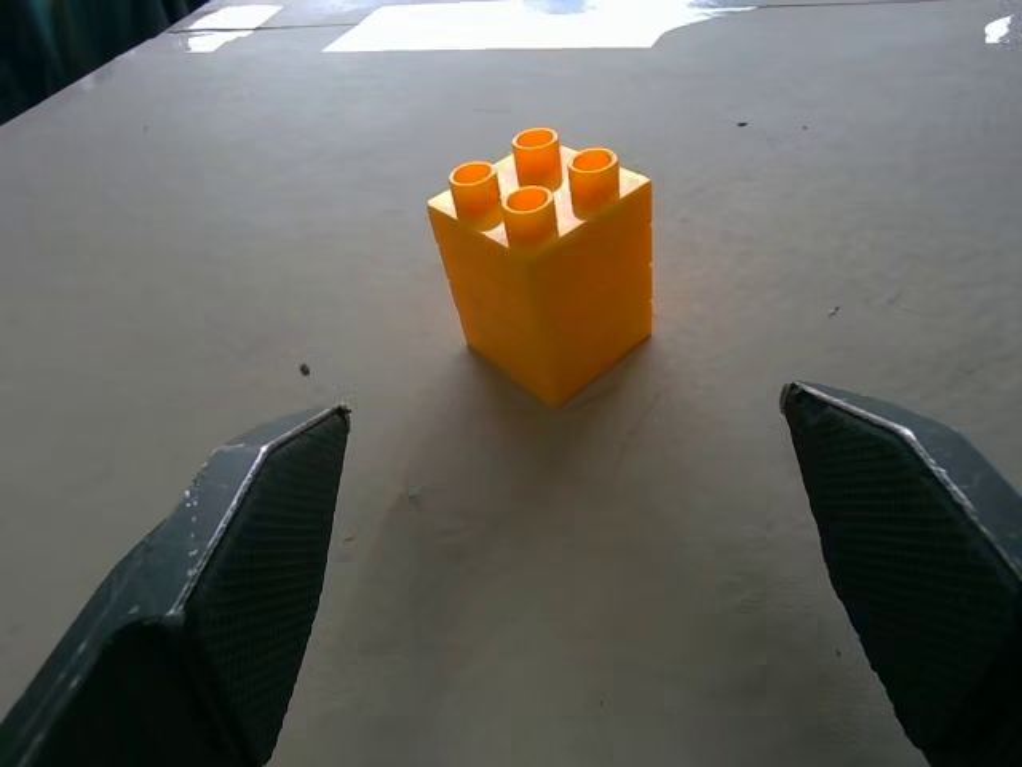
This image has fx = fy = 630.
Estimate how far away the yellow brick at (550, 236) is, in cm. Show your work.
Real size: about 5.6 cm
Edges: (520, 134), (593, 379)
Size in pixels = sqrt((593 - 520)^2 + (379 - 134)^2) = 256 px
Depth = focal length * real size / size in pixels = 630 * 5.6 / 256 = 13.8 cm
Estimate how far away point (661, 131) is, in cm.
22.3
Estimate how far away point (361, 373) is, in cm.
16.0
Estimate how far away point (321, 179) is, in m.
0.24
